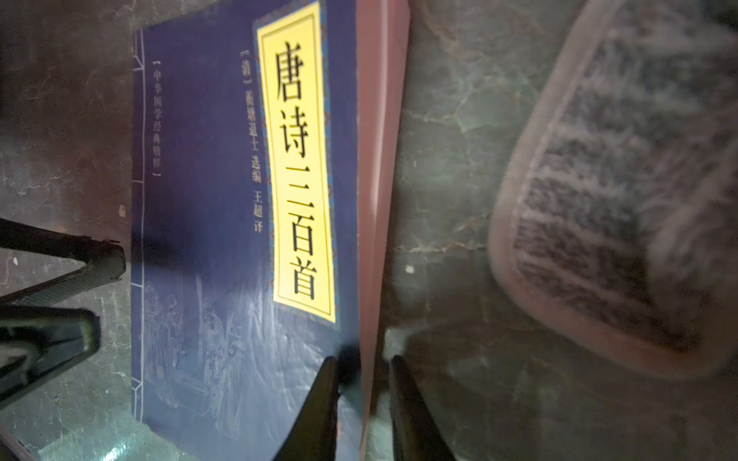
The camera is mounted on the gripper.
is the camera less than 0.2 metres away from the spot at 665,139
yes
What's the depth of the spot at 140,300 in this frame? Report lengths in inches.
Close to 5.3 inches.
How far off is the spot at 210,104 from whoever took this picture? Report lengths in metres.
0.107 metres or so.
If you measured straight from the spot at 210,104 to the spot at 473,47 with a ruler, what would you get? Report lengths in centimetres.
approx 10.3 centimetres
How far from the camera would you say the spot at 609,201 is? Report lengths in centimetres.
It's about 7.5 centimetres away.
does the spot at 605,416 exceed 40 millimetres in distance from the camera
yes
